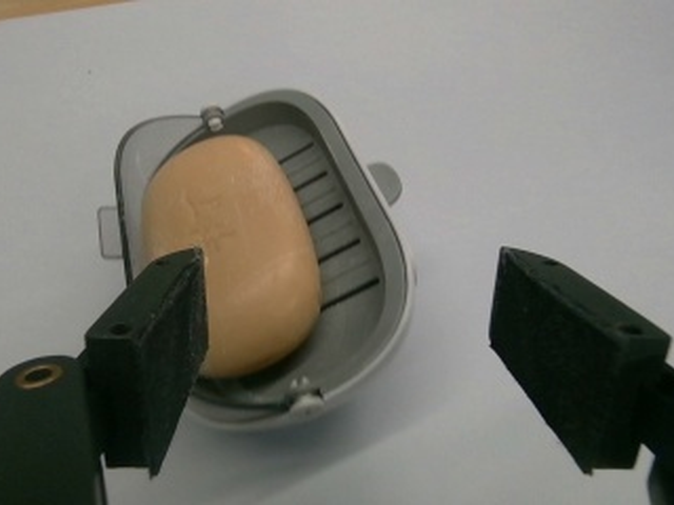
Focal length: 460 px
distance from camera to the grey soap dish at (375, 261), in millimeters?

Roughly 160 millimeters.

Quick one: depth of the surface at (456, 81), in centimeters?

Roughly 30.3 centimeters.

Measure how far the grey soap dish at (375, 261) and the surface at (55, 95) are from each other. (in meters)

Roughly 0.219 meters.

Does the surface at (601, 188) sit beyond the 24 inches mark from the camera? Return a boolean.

False

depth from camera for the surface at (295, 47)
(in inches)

Roughly 12.0 inches.

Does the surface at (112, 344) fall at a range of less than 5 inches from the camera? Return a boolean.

True

